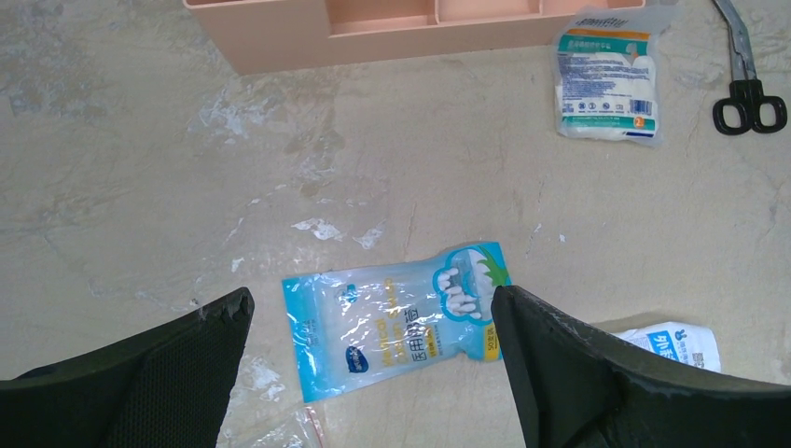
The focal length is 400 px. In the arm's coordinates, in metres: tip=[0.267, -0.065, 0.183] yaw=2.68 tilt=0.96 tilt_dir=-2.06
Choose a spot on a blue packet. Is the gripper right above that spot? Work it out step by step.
Blue packet: at (385, 319)
Where the gripper would land: (381, 287)
Offset right in the picture ≈ 0.004 m
Offset up in the picture ≈ -0.024 m
Picture right, in the arm's axes = (cos(yaw), sin(yaw)) = (cos(2.68), sin(2.68)) = (-0.895, 0.445)
Picture up, in the arm's axes = (-sin(yaw), cos(yaw)) = (-0.445, -0.895)
Move = offset right · picture right + offset up · picture up = 0.004 · (-0.895, 0.445) + (-0.024) · (-0.445, -0.895) = (0.007, 0.023) m
New position = tip + move = (0.267, -0.065) + (0.007, 0.023) = (0.274, -0.042) m
Length of the move = √(0.007² + 0.023²) = 0.024 m
Lined up (within 0.02 m)? 0.024 ≥ 0.02, so no
